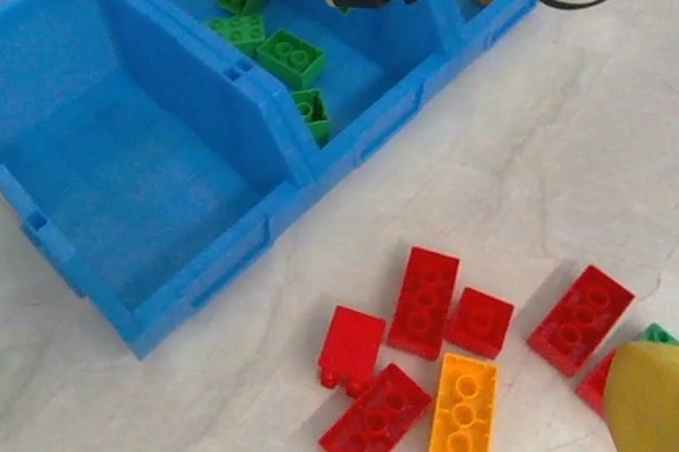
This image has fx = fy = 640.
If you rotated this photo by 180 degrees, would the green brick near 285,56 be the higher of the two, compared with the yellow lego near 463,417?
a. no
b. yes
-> a. no
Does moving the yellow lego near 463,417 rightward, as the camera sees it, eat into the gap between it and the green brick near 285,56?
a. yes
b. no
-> b. no
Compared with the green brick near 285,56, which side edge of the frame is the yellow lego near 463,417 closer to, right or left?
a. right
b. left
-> a. right
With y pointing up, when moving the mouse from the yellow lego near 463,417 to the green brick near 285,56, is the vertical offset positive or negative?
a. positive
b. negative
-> a. positive
